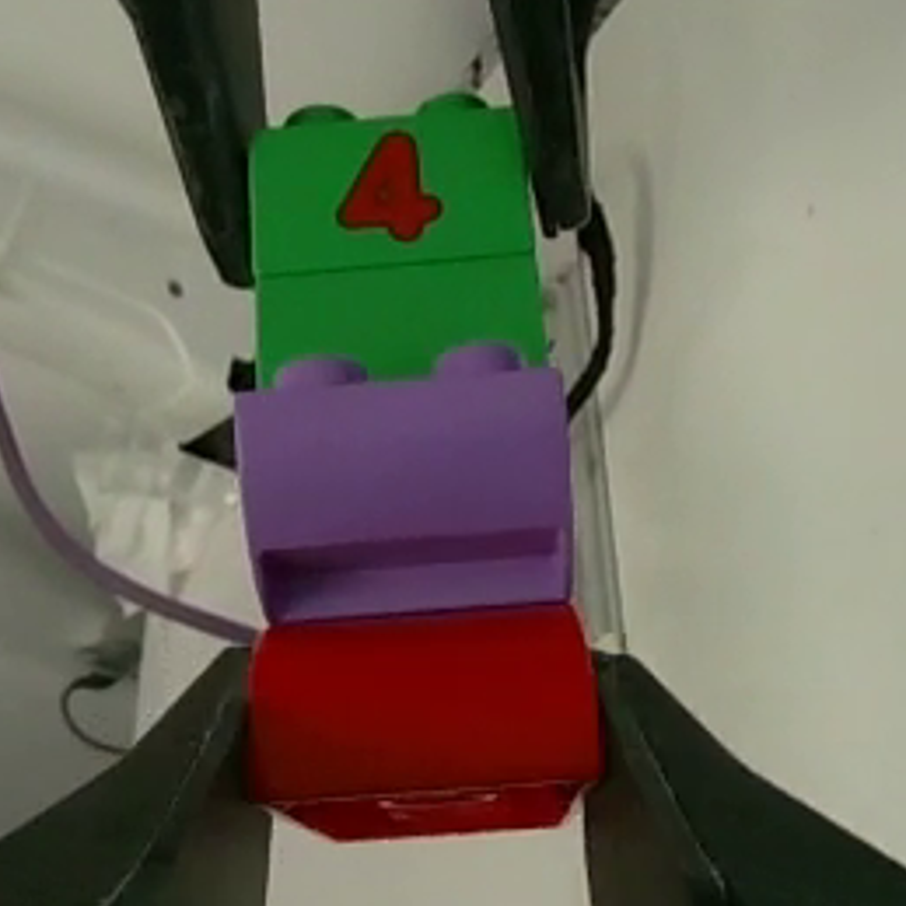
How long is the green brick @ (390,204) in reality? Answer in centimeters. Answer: I'd guess 3.1 centimeters.
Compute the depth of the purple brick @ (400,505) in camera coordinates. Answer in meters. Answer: 0.131 meters from the camera.
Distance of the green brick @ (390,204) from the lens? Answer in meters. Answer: The green brick @ (390,204) sits about 0.154 meters away.
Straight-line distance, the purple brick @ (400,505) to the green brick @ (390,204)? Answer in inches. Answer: It comes to 1.6 inches.
